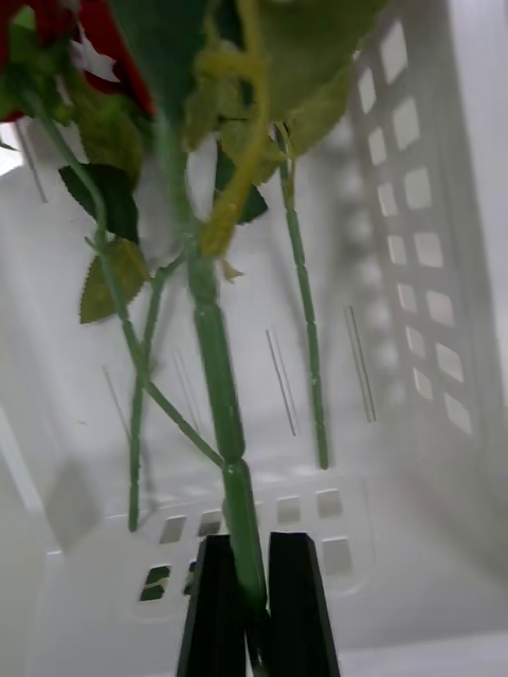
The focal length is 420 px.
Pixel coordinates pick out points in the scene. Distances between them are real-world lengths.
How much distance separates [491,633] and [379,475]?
0.10 meters

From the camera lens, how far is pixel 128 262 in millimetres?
238

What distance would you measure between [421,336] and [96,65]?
206mm

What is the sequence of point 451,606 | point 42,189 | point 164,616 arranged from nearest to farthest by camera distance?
point 451,606 → point 164,616 → point 42,189

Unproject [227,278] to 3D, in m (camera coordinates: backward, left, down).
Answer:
(-0.238, 0.012, -0.035)

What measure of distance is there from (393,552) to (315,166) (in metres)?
0.20

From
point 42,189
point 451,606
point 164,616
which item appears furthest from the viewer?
point 42,189

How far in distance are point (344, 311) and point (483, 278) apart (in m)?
0.11

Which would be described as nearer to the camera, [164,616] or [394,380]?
[164,616]

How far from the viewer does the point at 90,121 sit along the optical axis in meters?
0.21

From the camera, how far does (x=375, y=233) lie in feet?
0.74

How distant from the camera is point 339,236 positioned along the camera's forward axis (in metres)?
0.23

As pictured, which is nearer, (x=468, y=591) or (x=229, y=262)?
(x=468, y=591)

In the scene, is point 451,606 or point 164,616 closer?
point 451,606

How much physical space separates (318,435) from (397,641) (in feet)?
0.37

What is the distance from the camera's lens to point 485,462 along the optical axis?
175mm

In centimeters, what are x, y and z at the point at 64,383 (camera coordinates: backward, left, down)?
(-26.7, 11.9, 2.8)

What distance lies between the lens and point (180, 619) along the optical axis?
206 mm

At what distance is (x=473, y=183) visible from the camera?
129mm

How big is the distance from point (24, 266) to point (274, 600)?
0.786 feet

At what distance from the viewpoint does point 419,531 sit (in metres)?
0.21

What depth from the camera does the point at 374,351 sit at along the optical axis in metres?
0.24

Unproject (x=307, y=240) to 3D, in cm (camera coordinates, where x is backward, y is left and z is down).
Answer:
(-23.4, -3.3, -5.6)
